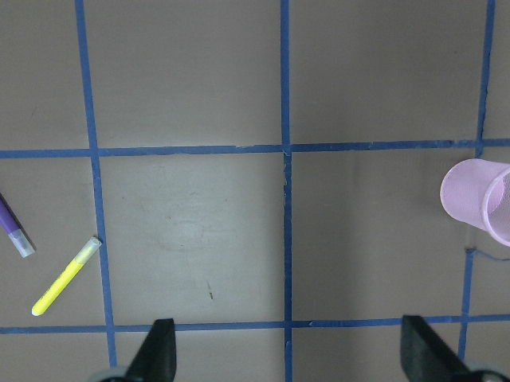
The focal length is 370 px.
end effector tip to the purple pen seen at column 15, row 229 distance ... 44.7 cm
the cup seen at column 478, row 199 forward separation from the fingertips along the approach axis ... 23.3 cm
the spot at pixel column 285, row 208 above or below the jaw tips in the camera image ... above
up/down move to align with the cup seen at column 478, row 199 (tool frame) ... 2.4 cm up
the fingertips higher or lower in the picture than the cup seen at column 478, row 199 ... lower
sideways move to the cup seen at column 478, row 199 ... 21.8 cm to the right
